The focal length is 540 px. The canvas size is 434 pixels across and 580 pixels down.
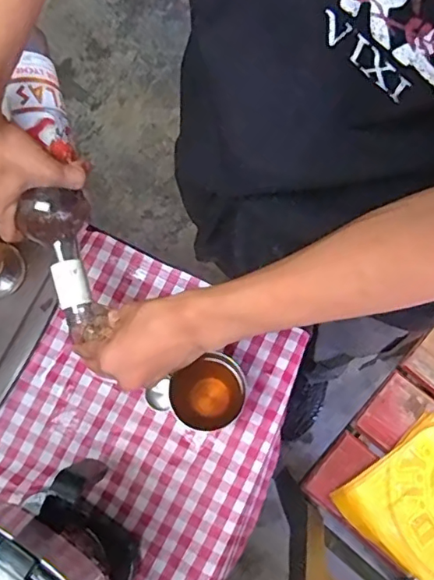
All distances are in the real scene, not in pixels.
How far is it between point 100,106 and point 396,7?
4.311 ft

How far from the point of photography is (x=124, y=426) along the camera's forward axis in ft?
1.919

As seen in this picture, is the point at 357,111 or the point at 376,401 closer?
the point at 357,111

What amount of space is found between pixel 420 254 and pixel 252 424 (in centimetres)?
32.5

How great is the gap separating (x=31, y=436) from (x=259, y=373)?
0.852ft

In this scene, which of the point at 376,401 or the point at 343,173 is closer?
the point at 343,173

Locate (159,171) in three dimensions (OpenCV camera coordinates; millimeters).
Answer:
(-147, -299, 1405)

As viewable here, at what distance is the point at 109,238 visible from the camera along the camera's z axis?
64.0 centimetres

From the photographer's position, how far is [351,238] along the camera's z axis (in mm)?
354

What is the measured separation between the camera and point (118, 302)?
0.631 metres

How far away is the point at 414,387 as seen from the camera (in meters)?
0.846

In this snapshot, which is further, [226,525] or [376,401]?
[376,401]

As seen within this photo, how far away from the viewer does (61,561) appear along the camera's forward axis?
19.34 inches

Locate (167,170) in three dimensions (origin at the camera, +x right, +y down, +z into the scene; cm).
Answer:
(-12.5, -30.3, 140.3)

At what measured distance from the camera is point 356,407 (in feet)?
4.059

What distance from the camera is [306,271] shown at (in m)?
0.364

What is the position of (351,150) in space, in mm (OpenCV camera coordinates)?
(86, -89, 351)

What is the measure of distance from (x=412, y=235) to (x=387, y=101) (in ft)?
0.257

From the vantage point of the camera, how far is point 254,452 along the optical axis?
0.578 metres

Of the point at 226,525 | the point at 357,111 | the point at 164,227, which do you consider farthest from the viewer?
the point at 164,227

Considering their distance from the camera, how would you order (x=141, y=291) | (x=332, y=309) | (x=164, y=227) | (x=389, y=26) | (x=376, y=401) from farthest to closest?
(x=164, y=227) → (x=376, y=401) → (x=141, y=291) → (x=332, y=309) → (x=389, y=26)

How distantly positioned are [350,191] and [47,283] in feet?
1.278
